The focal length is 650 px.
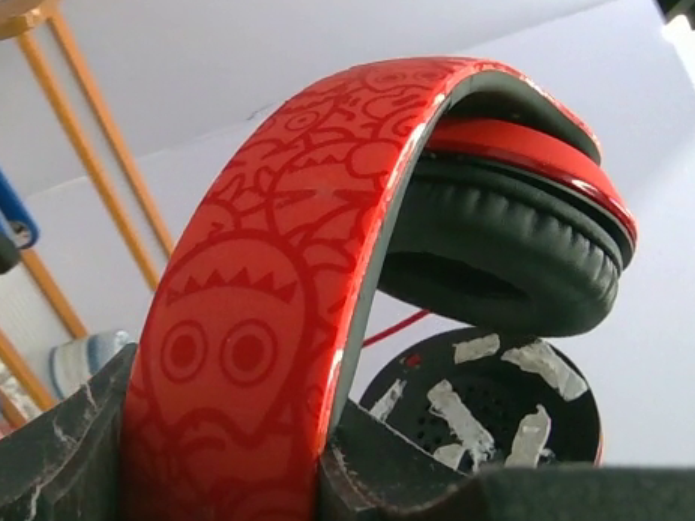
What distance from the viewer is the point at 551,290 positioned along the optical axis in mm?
175

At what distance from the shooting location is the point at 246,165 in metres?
0.115

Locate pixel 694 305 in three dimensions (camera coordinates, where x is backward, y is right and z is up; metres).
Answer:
(-0.860, 0.418, -0.056)

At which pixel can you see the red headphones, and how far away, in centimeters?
[236, 359], 9.4 centimeters

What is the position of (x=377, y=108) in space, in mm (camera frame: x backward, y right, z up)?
(-121, 5, 28)

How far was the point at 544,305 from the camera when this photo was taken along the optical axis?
18.1cm

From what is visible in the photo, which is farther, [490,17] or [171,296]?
[490,17]

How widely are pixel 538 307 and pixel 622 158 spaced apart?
2.538ft

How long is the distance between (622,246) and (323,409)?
125 mm

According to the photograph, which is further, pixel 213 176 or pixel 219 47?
pixel 213 176

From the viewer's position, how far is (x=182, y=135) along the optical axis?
0.899m

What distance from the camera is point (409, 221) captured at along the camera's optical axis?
17.4cm

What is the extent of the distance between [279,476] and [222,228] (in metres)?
0.041

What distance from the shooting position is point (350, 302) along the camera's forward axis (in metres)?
0.094

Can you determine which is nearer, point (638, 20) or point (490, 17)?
point (490, 17)

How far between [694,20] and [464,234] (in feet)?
10.378

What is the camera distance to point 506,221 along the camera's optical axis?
16.8 cm

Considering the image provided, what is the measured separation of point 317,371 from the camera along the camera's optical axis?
0.297 ft
